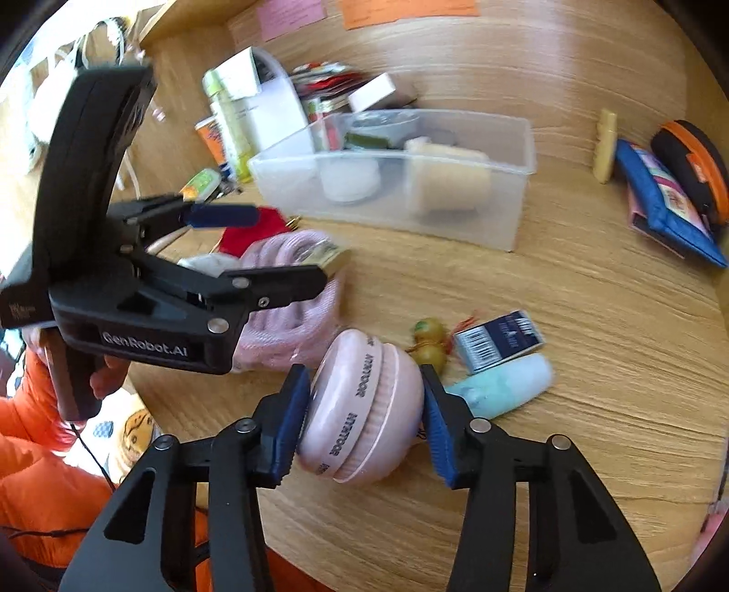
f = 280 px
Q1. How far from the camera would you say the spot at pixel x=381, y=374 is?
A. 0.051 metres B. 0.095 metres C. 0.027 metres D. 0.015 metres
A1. B

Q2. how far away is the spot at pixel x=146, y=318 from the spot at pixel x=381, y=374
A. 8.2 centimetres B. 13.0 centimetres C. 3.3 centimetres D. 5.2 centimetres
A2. A

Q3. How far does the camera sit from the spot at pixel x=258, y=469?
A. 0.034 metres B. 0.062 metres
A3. B

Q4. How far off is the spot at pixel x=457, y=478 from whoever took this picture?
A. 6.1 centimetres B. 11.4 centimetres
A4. A

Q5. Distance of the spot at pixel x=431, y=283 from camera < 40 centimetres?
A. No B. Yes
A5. B

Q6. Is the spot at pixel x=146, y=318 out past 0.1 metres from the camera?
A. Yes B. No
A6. B

